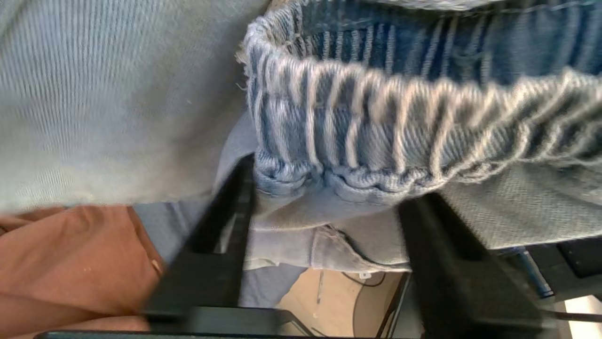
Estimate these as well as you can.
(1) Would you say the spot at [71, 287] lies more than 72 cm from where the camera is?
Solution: No
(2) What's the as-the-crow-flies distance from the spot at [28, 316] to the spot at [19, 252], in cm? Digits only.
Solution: 6.0
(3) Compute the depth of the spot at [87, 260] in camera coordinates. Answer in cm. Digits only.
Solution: 31.3
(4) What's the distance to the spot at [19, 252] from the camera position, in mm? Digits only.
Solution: 289
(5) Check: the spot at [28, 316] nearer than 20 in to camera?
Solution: Yes
